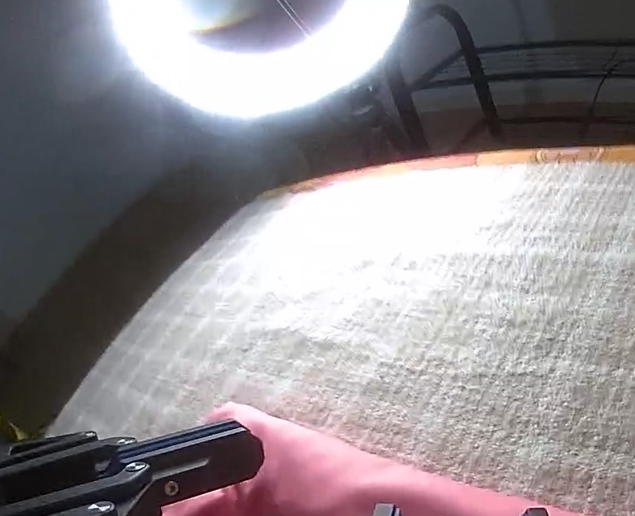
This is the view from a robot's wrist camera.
Please tell me the depth of pixel (501, 123) as seen from the camera. Give it in cm. -> Roughly 106.4 cm.
Please tell me the depth of pixel (530, 98) as seen from the camera. Give it in cm. -> Roughly 108.7 cm.
Please tell me the depth of pixel (409, 370) as seen from the camera. Give it in cm. -> Roughly 21.9 cm.
Please tell me the depth of pixel (443, 240) as seen from the camera. Give it in cm. -> Roughly 28.7 cm.
